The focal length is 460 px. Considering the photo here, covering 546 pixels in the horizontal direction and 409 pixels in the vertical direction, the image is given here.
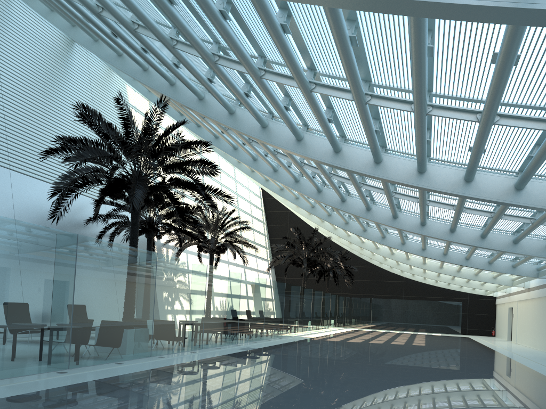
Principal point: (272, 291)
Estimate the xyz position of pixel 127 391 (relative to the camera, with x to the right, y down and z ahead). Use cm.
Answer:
(-231, 160, 737)

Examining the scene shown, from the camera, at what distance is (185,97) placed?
38.6 ft

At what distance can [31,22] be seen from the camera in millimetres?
18311

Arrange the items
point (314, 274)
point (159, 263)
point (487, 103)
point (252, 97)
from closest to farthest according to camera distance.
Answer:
point (487, 103) < point (252, 97) < point (159, 263) < point (314, 274)

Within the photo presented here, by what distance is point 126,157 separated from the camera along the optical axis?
12033 millimetres

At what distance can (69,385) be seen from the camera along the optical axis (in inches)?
299

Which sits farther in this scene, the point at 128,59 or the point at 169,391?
the point at 128,59

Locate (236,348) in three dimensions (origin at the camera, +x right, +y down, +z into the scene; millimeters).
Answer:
(-1223, 1933, 15567)

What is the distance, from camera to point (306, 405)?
7065 mm

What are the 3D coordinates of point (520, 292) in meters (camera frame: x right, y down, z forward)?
(14.82, 0.07, 27.81)

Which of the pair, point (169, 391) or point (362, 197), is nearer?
point (169, 391)

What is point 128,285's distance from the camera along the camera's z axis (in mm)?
10703

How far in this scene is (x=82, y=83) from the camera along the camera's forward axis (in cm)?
2077

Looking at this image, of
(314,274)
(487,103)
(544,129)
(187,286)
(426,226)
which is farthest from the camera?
(314,274)

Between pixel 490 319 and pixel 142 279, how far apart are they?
1319 inches

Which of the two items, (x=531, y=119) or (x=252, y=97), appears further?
(x=252, y=97)

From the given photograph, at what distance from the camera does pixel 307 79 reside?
7.41 meters

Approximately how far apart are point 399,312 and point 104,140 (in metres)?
31.1

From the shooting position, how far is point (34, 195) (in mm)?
16838

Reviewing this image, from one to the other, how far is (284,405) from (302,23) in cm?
539

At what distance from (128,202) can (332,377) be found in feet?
25.2

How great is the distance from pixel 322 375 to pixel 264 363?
78.8 inches

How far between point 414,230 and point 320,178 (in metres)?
3.70
